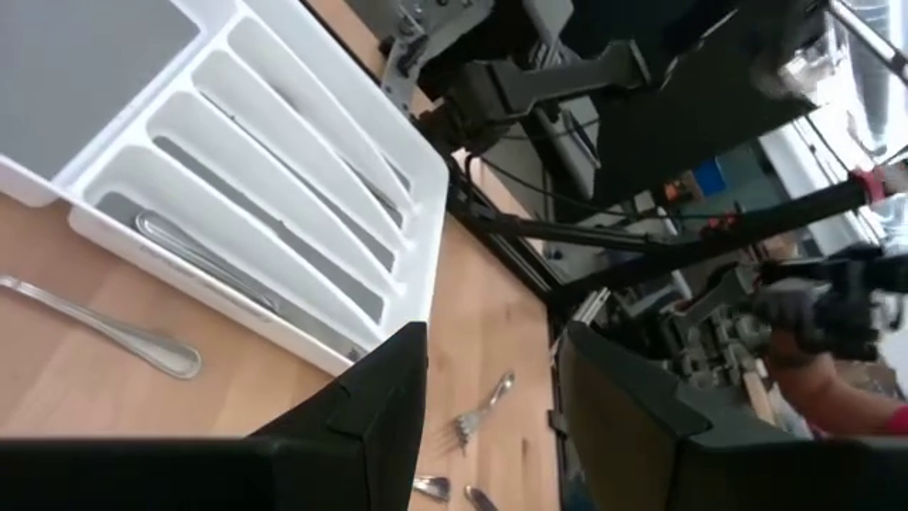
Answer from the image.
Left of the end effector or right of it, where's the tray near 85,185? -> left
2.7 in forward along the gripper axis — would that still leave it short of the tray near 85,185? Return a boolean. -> true
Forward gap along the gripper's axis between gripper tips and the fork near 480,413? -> 33.3 cm
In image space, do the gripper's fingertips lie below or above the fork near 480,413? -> above
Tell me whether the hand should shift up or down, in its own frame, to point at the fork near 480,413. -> down
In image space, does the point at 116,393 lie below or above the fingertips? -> below
